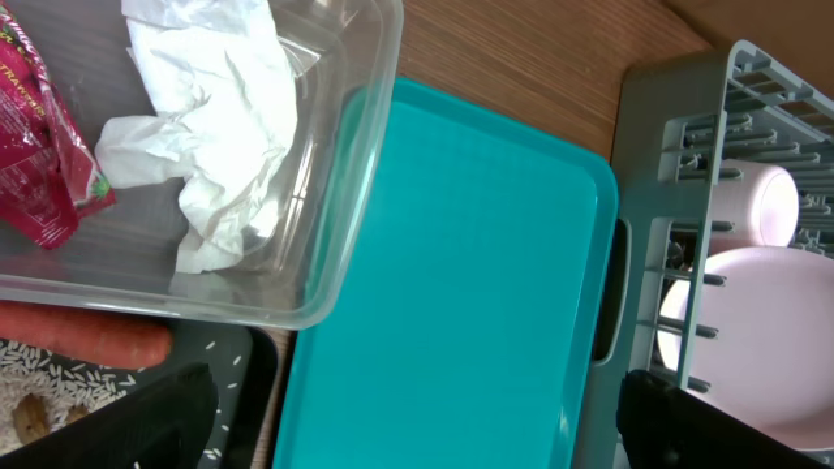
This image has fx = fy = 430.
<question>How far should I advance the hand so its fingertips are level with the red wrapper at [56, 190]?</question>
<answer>That'd be 13.2cm.</answer>
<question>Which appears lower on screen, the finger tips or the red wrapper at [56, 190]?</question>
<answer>The finger tips are lower in the camera image.</answer>
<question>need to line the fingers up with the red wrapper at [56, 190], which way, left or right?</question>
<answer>Left!</answer>
